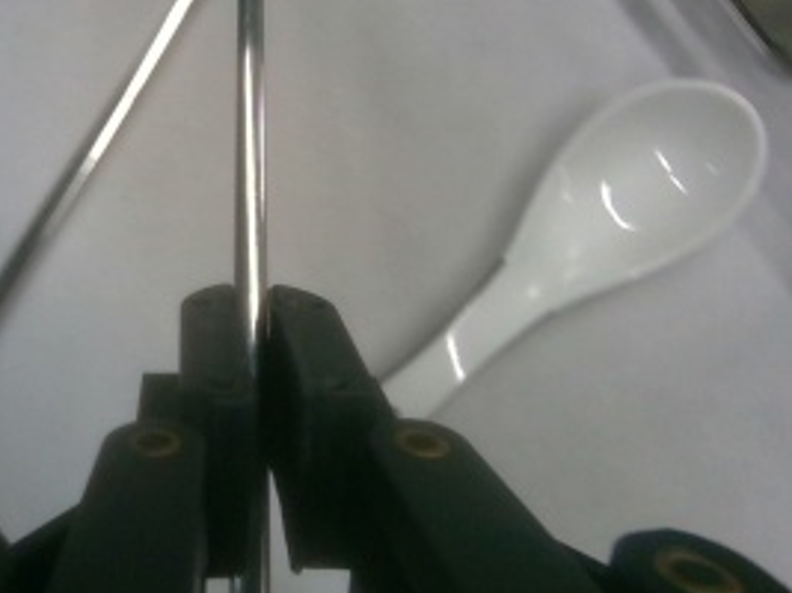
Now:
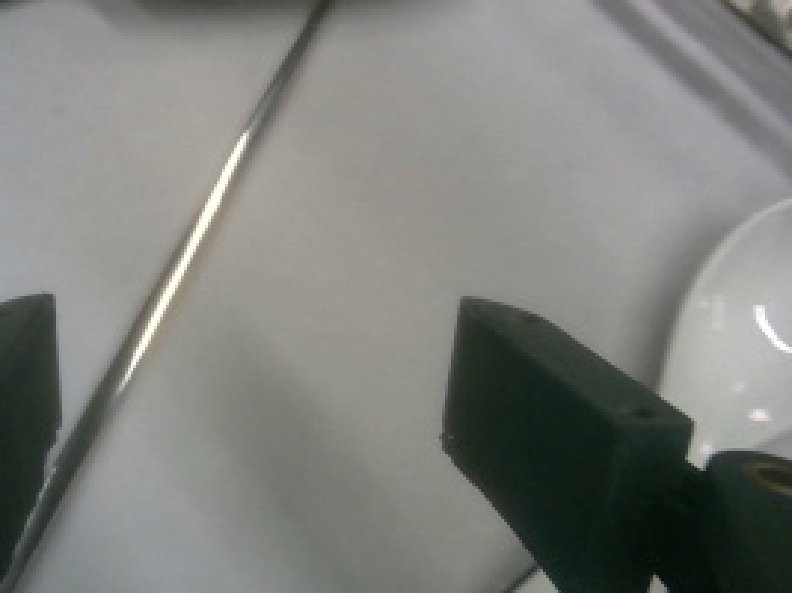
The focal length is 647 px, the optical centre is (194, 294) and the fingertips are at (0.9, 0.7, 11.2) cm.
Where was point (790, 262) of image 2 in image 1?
[638, 144]
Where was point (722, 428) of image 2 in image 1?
[548, 283]
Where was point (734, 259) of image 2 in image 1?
[594, 139]
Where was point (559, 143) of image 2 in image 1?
[470, 22]
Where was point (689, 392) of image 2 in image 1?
[533, 254]
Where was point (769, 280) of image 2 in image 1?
[618, 159]
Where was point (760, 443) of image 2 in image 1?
[578, 298]
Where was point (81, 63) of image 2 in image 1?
out of view
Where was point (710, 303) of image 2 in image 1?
[566, 177]
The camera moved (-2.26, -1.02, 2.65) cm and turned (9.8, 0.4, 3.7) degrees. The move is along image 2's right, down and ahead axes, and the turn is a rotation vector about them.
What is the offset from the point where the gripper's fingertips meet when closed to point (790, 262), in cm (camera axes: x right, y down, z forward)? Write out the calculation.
In image 1: (638, 144)
Lens distortion: small
Without the rotation = (638, 144) rotated by (-9.8, -0.4, -3.7) degrees = (612, 231)
Shift in x = 612 - 790 = -178 px
Pixels from centre = 612 - 194 = 418 px
Depth = (focal length * move right - pixels from centre * move ahead) / shift = (647 * (-2.26) - 418 * 2.65) / (-178) = (-1462.22 - 1107.7) / (-178) = -2569.92 / (-178) = 14.4 cm
Right of the camera = (x - centre x) * depth / focal length = (790 - 194) * 14.4 / 647 = 13.3 cm
Down from the camera = (y - centre y) * depth / focal length = (262 - 294) * 14.4 / 647 = -0.7 cm
From the fingertips = (right, down, depth) - fingertips = (13.3, -0.7, 14.4) - (0.9, 0.7, 11.2) = (12.4, -1.4, 3.2) cm
Between the fingers? no
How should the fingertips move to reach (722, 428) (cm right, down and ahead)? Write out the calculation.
In image 1: (548, 283)
Lens distortion: small
Without the rotation = (548, 283) rotated by (-9.8, -0.4, -3.7) degrees = (547, 371)
Shift in x = 547 - 722 = -175 px
Pixels from centre = 547 - 194 = 353 px
Depth = (focal length * move right - pixels from centre * move ahead) / shift = (647 * (-2.26) - 353 * 2.65) / (-175) = (-1462.22 - 935.45) / (-175) = -2397.67 / (-175) = 13.7 cm
Right of the camera = (x - centre x) * depth / focal length = (722 - 194) * 13.7 / 647 = 11.2 cm
Down from the camera = (y - centre y) * depth / focal length = (428 - 294) * 13.7 / 647 = 2.8 cm
From the fingertips = (right, down, depth) - fingertips = (11.2, 2.8, 13.7) - (0.9, 0.7, 11.2) = (10.3, 2.1, 2.5) cm
Between the fingers? no
